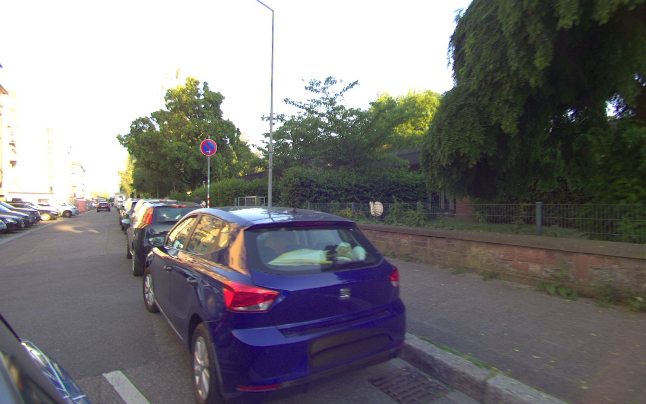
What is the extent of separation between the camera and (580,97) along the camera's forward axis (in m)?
6.24

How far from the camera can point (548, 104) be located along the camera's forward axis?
6278mm

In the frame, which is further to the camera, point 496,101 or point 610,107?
point 610,107

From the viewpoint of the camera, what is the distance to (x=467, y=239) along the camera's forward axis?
5.79 metres

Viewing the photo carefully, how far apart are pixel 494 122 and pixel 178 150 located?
98.1ft

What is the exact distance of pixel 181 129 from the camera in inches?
1371

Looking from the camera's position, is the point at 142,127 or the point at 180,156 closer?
the point at 180,156

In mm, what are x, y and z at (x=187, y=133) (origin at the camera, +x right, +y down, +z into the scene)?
(-12204, -6138, 31471)

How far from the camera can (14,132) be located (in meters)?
43.7

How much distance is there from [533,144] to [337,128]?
9151mm

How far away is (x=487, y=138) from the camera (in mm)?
5452

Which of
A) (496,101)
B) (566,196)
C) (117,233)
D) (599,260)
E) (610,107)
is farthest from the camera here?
(117,233)

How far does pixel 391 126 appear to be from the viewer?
13.4 meters

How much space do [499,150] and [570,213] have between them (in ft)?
23.3

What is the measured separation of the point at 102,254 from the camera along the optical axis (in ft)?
30.7

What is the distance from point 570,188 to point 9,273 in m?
15.6

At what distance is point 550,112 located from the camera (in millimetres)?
6186

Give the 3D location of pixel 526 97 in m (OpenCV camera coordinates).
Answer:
(3.09, -1.50, 4.98)

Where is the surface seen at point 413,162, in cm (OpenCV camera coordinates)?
(553, -216, 1945)

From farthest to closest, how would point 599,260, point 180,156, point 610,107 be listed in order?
1. point 180,156
2. point 610,107
3. point 599,260

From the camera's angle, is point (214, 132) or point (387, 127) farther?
point (214, 132)

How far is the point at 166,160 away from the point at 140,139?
114 inches

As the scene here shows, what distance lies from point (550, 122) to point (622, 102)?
3.29 metres
